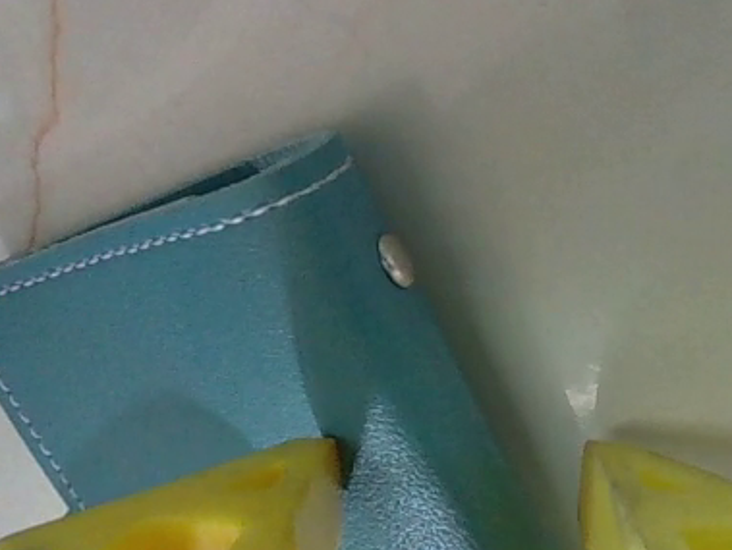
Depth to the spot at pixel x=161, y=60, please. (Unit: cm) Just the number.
9.6
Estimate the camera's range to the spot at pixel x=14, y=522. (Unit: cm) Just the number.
16.1
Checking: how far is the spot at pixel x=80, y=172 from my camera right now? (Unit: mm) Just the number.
111
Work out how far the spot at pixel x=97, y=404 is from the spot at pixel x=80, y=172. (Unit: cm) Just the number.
3.3
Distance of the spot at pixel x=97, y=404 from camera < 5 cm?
nope
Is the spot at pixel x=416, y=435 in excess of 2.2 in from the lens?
yep
